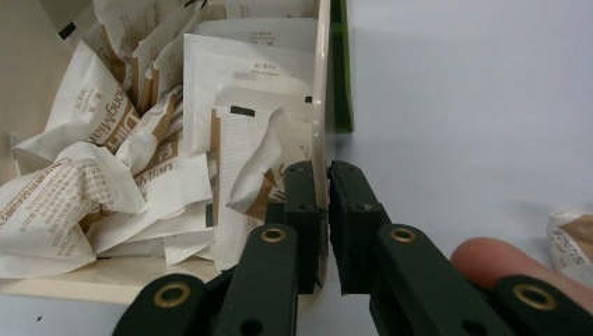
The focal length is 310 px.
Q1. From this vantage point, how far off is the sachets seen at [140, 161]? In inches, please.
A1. 4.8 in.

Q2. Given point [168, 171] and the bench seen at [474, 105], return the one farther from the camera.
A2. The bench seen at [474, 105].

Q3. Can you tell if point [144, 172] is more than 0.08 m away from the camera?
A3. Yes.

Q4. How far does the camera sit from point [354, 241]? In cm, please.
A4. 7.5 cm.

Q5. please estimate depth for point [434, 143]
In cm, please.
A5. 18.2 cm.

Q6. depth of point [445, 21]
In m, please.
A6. 0.242 m.

